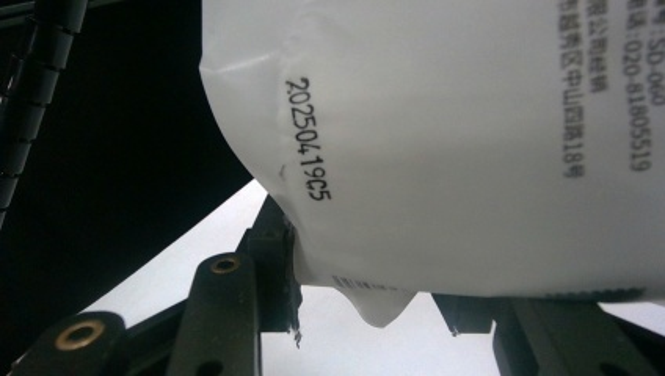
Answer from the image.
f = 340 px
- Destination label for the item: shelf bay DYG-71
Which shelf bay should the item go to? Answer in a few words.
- Bay DYG-71
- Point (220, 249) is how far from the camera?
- About 35.9 cm.
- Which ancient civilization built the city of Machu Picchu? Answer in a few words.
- The Inca
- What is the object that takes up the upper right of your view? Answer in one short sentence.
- It is a white bag or pouch with printed text on it.
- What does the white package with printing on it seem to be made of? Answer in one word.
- Plastic
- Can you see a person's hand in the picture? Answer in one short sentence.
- No, there is no person's hand in view.
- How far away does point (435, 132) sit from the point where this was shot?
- Estimated at 5.7 cm.
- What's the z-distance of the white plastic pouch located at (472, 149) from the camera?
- Looks like 5.6 cm.
